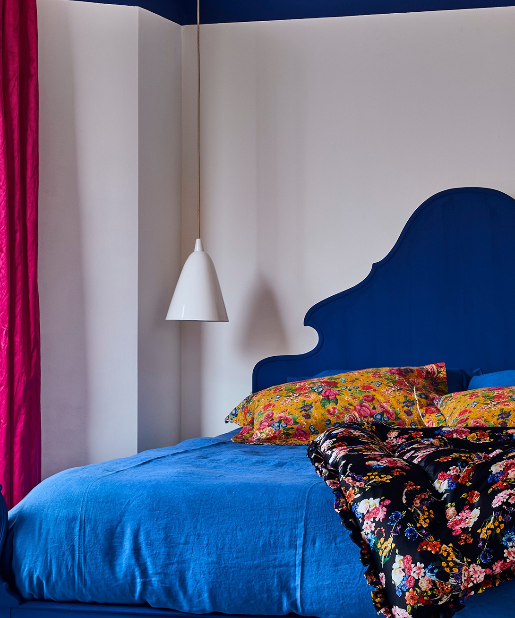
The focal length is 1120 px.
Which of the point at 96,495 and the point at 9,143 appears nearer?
the point at 96,495

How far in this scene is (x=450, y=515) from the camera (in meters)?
2.56

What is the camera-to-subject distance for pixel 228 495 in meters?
2.83

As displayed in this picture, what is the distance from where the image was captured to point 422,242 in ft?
14.3

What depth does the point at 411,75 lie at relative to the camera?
174 inches

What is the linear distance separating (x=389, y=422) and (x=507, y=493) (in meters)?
1.25

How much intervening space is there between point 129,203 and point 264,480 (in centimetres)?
170

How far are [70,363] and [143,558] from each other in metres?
1.54

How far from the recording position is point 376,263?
4419 mm

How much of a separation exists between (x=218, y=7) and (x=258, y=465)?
2.28 m

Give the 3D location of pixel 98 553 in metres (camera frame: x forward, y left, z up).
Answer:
(2.85, 0.39, -0.60)

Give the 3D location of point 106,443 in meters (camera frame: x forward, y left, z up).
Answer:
(4.27, 0.56, -0.50)

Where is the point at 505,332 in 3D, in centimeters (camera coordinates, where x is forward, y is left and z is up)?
(428, -96, -9)

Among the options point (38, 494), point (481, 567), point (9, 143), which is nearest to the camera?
point (481, 567)

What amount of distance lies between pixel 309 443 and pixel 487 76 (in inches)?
68.6

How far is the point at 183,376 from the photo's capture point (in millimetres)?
4706

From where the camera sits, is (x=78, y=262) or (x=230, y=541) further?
(x=78, y=262)

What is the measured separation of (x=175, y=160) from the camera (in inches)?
183

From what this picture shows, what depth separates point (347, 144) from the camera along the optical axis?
4.50 metres

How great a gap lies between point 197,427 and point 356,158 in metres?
1.29

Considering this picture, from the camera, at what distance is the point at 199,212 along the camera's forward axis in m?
4.67

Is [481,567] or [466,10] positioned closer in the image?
[481,567]

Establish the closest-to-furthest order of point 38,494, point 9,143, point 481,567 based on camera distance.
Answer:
point 481,567
point 38,494
point 9,143
